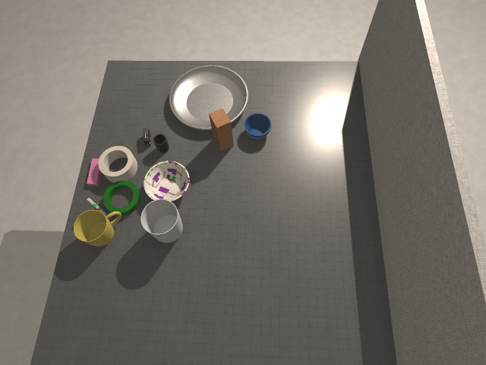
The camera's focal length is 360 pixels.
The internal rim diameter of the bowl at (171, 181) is 5.1 in.
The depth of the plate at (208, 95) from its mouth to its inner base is 1.3 in.
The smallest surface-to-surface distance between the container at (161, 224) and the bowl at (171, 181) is 0.7 in.
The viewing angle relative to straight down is 25°.
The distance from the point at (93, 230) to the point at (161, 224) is 8.0 in.
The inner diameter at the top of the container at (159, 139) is 1.4 in.
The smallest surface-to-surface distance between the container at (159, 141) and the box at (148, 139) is 0.9 in.
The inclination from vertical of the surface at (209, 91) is 90°.
